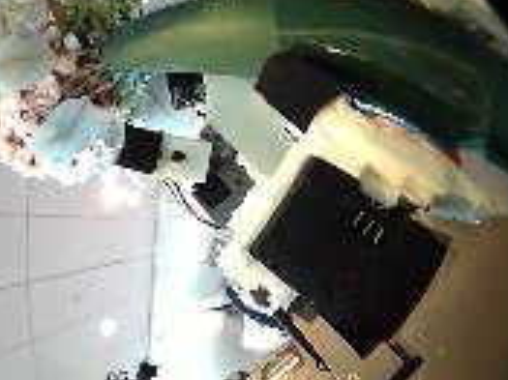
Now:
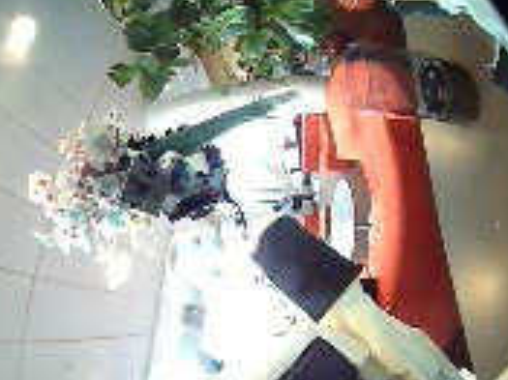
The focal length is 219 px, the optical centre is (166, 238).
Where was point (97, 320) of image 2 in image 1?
[97, 249]
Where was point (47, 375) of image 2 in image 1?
[57, 310]
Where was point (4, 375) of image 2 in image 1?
[15, 319]
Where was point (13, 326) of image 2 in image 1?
[14, 268]
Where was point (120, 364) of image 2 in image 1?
[125, 288]
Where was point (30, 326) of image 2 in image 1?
[32, 265]
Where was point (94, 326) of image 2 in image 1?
[95, 255]
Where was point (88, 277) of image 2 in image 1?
[82, 206]
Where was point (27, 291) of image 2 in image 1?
[22, 230]
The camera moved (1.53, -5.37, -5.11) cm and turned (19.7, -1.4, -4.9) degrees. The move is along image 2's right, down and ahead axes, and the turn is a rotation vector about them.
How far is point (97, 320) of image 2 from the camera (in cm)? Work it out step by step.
Match in image 1: (97, 249)
Lens distortion: too large to triangulate
Estimated depth ≈ 206.3 cm
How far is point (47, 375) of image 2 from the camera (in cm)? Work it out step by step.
Match in image 1: (57, 310)
Lens distortion: too large to triangulate
Estimated depth ≈ 153.7 cm
